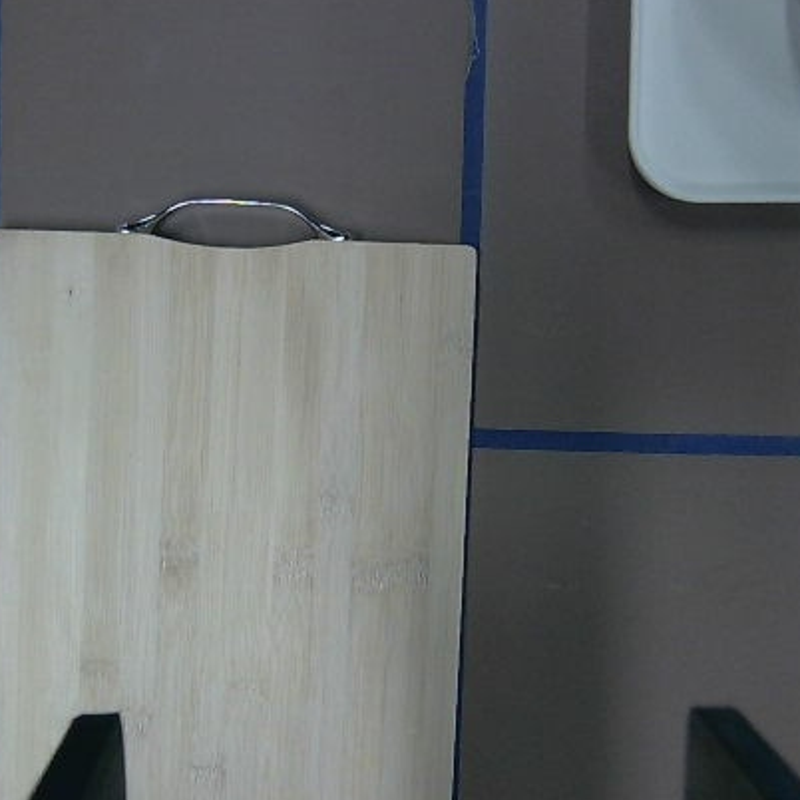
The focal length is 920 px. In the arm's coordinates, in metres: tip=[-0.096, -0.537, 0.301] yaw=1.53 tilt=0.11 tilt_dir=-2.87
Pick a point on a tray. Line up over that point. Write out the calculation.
Tray: at (751, 112)
Where the gripper would land: (376, 513)
Error right in the picture ≈ 0.186 m
Error up in the picture ≈ 0.192 m
Picture right, in the arm's axes = (cos(yaw), sin(yaw)) = (cos(1.53), sin(1.53)) = (0.041, 0.999)
Picture up, in the arm's axes = (-sin(yaw), cos(yaw)) = (-0.999, 0.041)
Move = error right × picture right + error up × picture up = 0.186 × (0.041, 0.999) + 0.192 × (-0.999, 0.041) = (-0.184, 0.194) m
New position = tip + move = (-0.096, -0.537) + (-0.184, 0.194) = (-0.280, -0.343) m
Distance to move = √((-0.184)² + 0.194²) = 0.267 m
Lined up already (within 0.02 m)? 0.267 ≥ 0.02, so no
